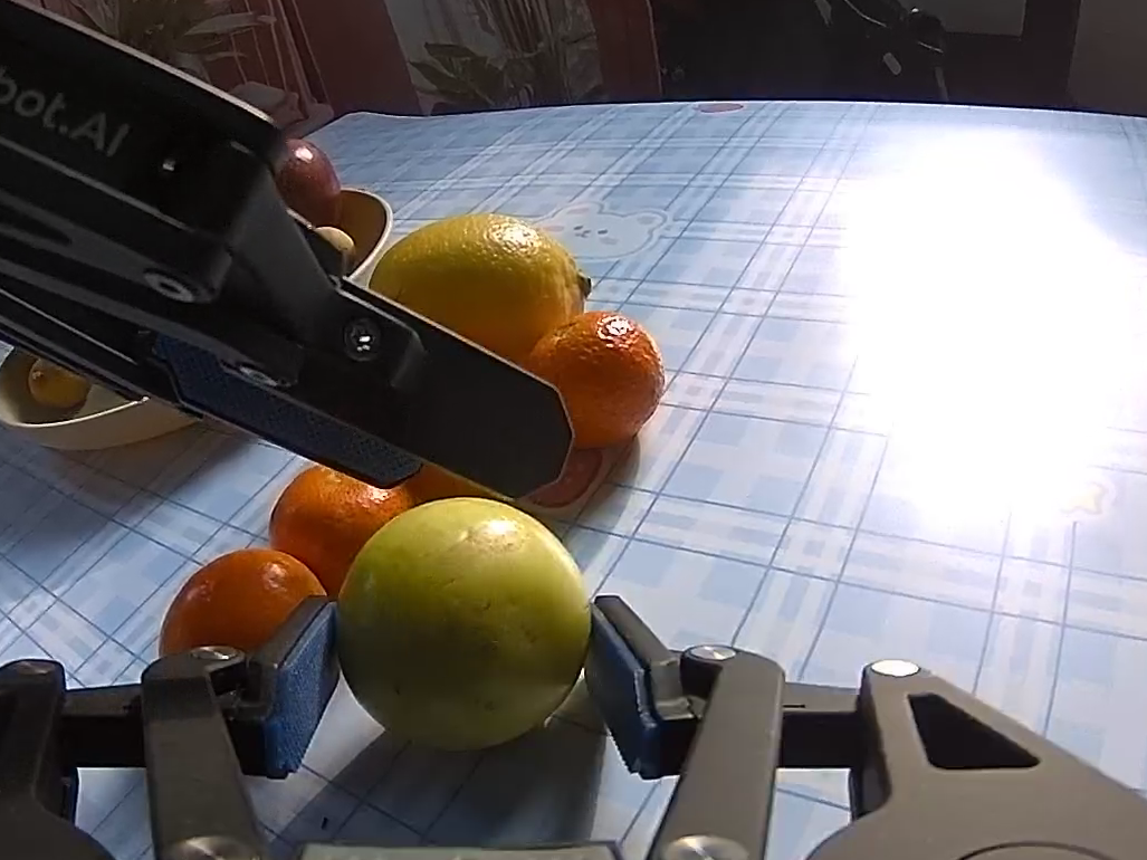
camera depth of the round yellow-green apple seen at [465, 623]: 4.8in
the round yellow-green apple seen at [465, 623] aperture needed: 1.6in
